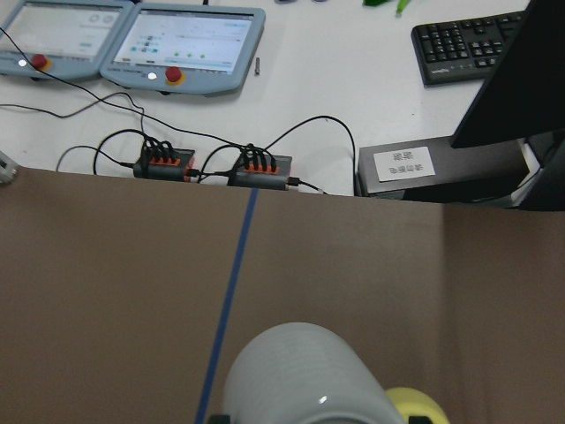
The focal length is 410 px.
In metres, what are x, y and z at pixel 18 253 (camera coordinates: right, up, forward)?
(-0.368, -0.059, 0.567)

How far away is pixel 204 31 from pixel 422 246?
61.9cm

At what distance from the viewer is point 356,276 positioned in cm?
50.0

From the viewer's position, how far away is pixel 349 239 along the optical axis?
0.522 metres

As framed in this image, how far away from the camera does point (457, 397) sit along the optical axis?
1.419ft

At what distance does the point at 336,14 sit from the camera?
848 millimetres

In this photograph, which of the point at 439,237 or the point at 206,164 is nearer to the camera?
the point at 439,237

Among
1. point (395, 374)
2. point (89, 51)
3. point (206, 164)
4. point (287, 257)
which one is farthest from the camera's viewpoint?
point (89, 51)

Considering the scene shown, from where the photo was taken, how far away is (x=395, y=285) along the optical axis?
19.31 inches

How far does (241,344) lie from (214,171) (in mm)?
322

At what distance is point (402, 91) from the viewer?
741 millimetres

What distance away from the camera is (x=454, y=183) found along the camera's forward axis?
58.1 centimetres

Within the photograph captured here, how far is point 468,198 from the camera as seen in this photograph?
613 millimetres

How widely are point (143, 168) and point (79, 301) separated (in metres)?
0.241

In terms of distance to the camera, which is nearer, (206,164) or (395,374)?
(395,374)

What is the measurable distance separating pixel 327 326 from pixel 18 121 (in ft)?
2.462

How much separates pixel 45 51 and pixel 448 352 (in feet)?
3.082

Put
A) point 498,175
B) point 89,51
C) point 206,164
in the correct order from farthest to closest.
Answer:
point 89,51 → point 206,164 → point 498,175

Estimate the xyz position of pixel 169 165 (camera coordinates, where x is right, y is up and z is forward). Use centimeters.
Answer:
(-19.3, 7.6, 69.0)

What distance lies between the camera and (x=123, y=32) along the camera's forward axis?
33.68 inches

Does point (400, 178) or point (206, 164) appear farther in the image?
point (206, 164)

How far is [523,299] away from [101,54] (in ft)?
2.800

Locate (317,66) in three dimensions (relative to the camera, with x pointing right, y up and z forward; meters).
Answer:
(0.065, 0.279, 0.790)
